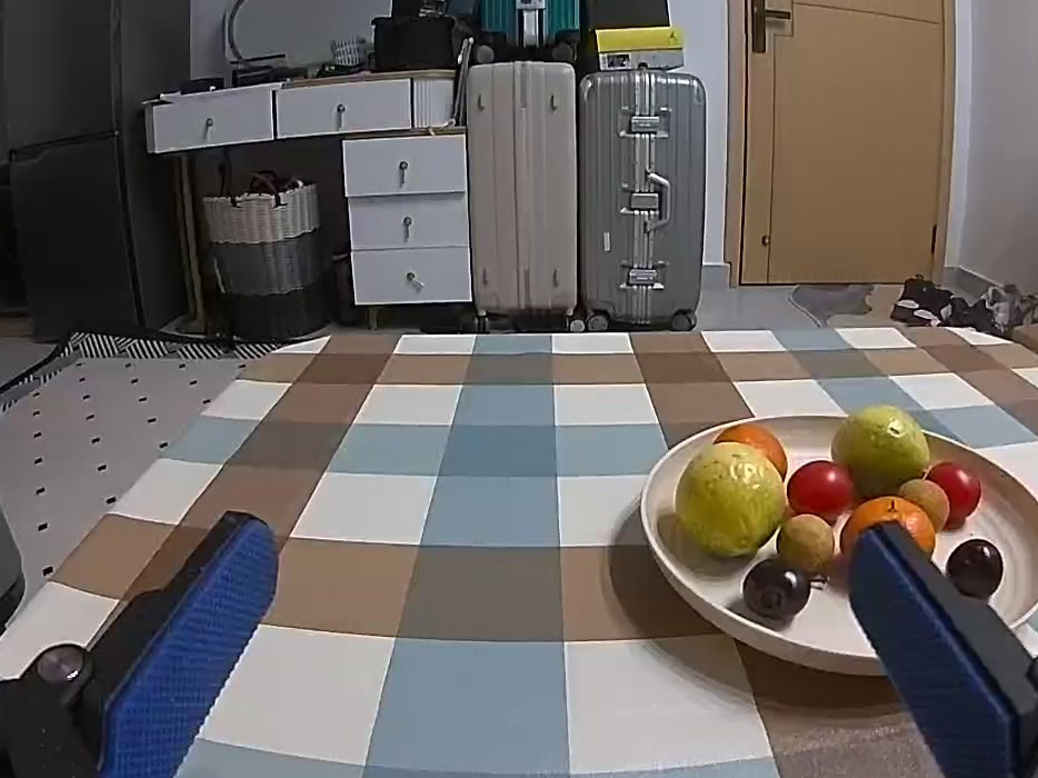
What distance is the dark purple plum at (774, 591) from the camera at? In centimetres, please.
23.6 centimeters
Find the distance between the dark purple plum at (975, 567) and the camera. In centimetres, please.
23.1 centimeters
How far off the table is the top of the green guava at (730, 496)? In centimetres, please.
5.1 centimeters
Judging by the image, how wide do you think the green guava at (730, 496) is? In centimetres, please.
4.6 centimeters
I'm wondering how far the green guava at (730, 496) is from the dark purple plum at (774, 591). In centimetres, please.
4.4 centimeters
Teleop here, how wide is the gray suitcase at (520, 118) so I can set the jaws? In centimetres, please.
29.1 centimeters
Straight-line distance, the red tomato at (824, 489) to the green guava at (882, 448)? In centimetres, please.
3.8 centimeters
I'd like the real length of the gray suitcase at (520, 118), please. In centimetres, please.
69.9 centimeters
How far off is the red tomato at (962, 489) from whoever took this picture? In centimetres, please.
28.3 centimeters
